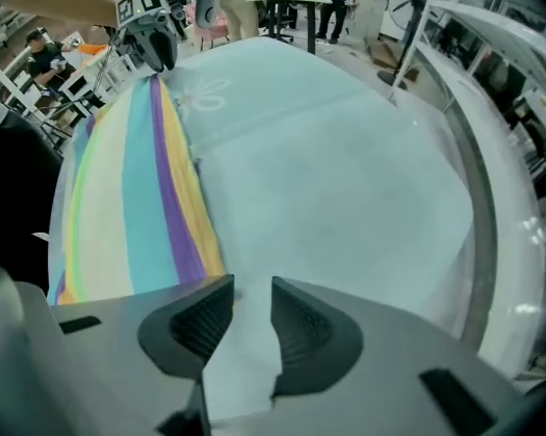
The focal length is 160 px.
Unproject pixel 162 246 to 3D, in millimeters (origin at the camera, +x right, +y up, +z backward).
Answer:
(-113, -32, -139)

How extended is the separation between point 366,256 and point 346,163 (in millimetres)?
91

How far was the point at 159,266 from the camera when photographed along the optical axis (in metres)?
0.133

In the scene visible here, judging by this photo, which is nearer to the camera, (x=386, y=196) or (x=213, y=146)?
(x=386, y=196)

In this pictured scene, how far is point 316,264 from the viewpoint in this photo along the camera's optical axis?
0.409ft

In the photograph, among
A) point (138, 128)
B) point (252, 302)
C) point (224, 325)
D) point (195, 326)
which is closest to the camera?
point (195, 326)

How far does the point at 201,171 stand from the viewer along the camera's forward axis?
0.164 metres

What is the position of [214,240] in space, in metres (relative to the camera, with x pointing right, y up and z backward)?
(-0.053, -0.021, -0.138)

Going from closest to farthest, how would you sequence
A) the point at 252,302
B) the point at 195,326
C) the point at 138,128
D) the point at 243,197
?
the point at 195,326 < the point at 252,302 < the point at 243,197 < the point at 138,128

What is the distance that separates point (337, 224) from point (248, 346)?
0.406 ft

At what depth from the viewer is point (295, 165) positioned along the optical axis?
154mm

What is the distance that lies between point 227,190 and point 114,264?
17.1cm

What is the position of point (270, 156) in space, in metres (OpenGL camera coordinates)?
(-0.001, 0.066, -0.160)

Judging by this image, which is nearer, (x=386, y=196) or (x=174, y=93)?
(x=386, y=196)

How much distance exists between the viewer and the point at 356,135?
0.158 metres

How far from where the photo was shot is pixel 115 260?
5.39 inches

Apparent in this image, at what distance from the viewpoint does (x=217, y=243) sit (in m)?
0.138

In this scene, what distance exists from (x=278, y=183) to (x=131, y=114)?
1.195ft

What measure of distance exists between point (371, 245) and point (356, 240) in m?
0.015

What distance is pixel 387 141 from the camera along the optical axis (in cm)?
15.1

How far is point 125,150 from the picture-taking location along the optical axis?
0.625 feet
